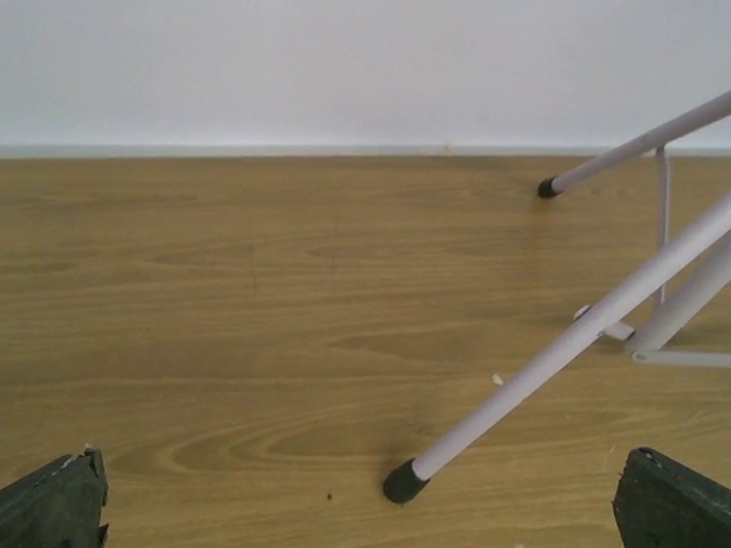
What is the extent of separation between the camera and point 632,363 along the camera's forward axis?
16.69 inches

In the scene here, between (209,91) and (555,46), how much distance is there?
32.5 centimetres

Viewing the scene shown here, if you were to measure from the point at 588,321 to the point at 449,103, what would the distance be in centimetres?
34.4

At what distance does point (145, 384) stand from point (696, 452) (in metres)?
0.381

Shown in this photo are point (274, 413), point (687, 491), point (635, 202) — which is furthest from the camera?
point (635, 202)

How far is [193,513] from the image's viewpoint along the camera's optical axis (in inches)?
12.10

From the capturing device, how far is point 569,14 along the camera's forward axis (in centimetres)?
50.0

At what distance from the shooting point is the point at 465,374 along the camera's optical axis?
396 mm

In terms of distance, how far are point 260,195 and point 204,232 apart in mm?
64

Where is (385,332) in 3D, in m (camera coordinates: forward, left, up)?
(0.410, -0.015, -0.044)

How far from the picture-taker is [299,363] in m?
0.382

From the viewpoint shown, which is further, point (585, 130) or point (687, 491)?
point (585, 130)

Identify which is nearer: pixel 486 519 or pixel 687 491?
pixel 687 491

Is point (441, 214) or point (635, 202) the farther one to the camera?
point (635, 202)

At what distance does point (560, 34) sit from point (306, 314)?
1.162 ft

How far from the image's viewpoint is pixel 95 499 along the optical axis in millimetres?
90

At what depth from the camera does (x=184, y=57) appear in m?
0.463

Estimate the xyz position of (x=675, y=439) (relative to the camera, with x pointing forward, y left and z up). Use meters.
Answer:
(0.385, -0.219, -0.117)

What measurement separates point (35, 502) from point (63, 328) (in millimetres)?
341

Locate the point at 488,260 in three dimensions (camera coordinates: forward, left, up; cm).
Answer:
(47.4, -10.6, 1.2)

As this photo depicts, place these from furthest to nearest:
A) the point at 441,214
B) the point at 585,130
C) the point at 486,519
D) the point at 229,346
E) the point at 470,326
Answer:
the point at 585,130, the point at 441,214, the point at 470,326, the point at 229,346, the point at 486,519

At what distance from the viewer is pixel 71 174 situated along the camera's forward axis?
47.0 centimetres

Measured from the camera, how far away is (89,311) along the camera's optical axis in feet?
1.259
